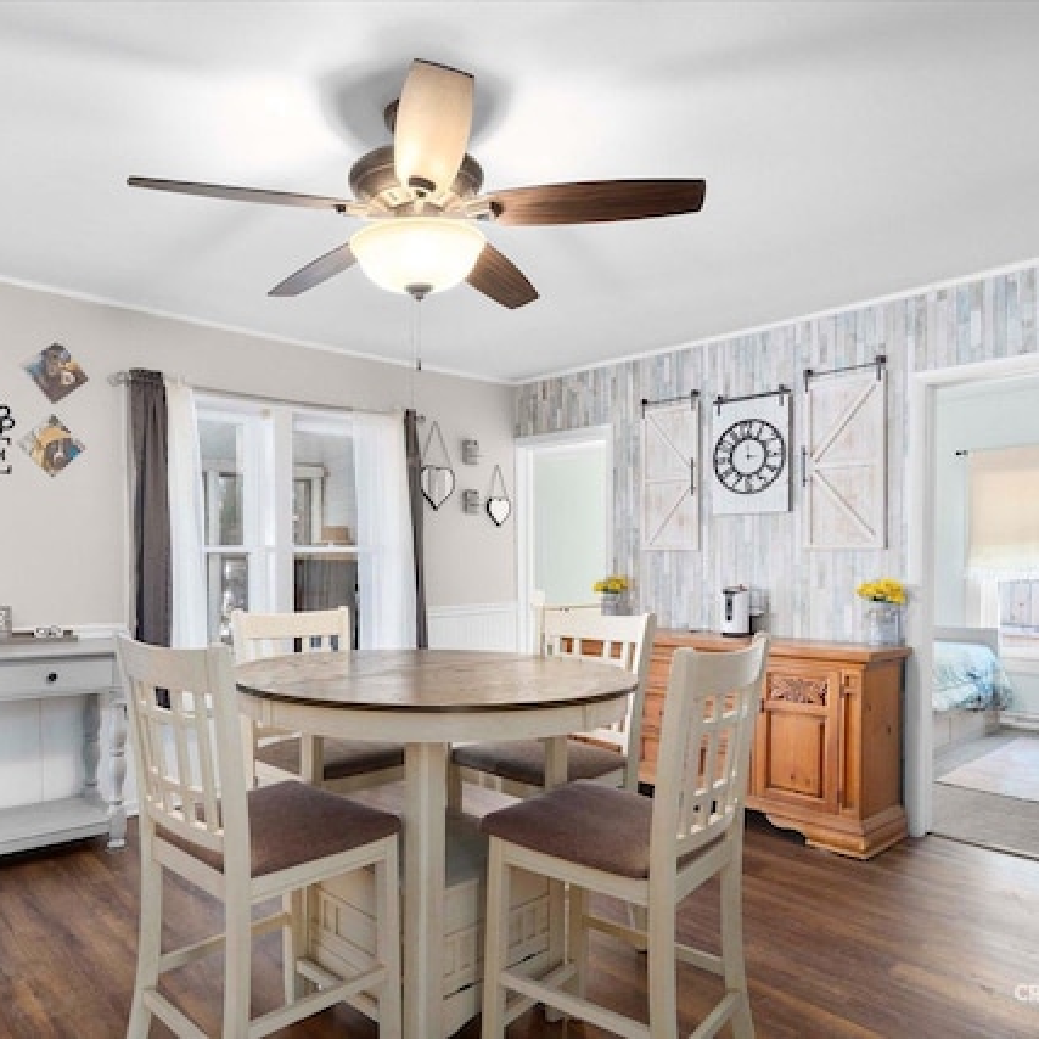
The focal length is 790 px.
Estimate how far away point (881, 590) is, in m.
3.570
